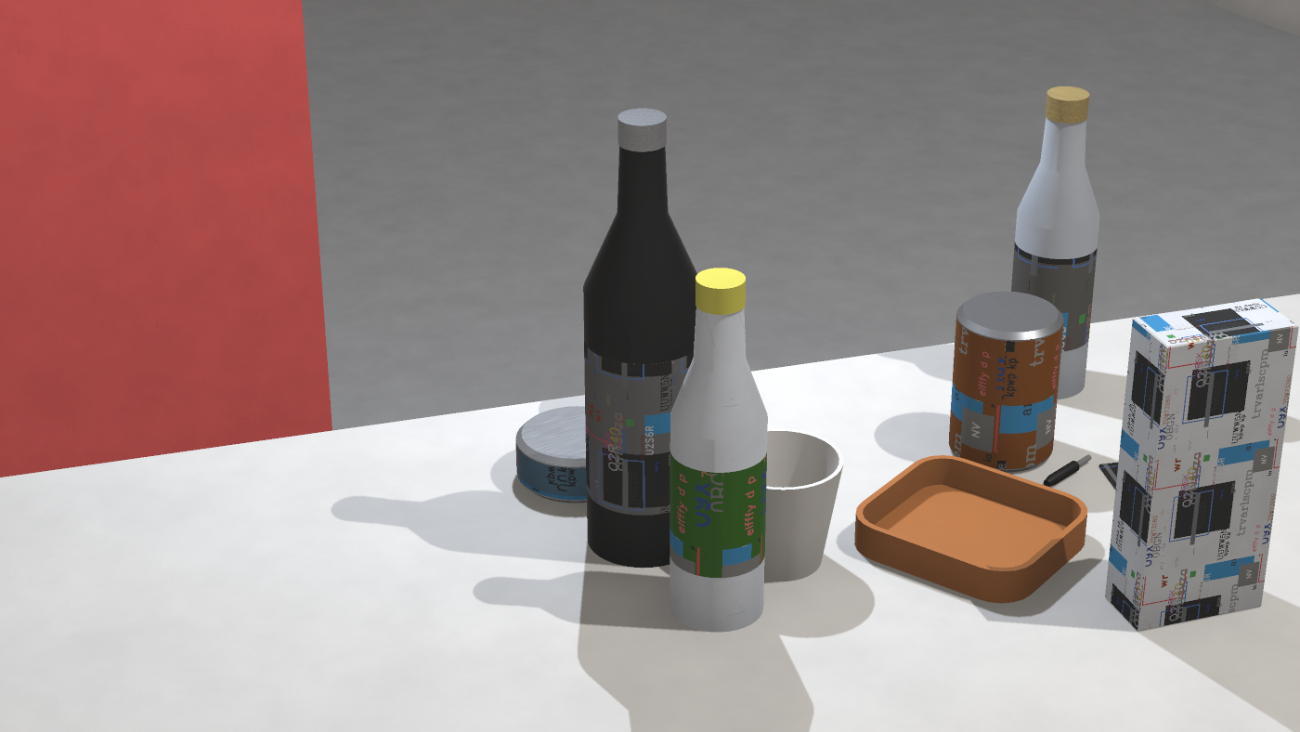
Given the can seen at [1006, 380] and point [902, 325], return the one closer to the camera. The can seen at [1006, 380]
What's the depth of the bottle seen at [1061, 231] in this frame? 171 centimetres
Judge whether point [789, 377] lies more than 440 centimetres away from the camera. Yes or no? No
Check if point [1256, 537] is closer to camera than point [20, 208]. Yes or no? Yes
